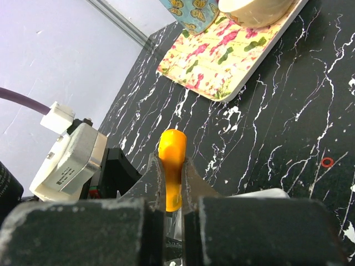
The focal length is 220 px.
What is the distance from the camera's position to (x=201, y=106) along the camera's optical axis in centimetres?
36.4

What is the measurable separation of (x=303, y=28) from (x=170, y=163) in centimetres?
27.8

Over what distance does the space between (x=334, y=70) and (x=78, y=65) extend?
69.1 centimetres

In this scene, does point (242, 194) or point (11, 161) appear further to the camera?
point (11, 161)

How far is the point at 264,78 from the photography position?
0.953 feet

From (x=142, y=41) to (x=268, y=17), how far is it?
58.2 cm

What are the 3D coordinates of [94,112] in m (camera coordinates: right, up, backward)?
(-0.289, 0.078, -0.731)

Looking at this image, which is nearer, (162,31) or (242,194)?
(242,194)

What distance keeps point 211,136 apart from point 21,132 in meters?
0.59

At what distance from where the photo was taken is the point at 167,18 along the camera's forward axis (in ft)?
2.20

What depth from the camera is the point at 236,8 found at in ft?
0.96

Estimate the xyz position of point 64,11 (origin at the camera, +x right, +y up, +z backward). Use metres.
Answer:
(-0.351, 0.377, -0.654)

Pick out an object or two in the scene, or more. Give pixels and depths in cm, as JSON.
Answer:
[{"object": "orange-handled screwdriver", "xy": [172, 158], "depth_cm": 12.3}]

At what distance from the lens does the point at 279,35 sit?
0.977ft

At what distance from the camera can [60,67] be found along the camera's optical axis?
663mm

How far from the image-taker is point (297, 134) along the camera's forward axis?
22.3cm

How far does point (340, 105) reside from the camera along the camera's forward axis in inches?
8.05
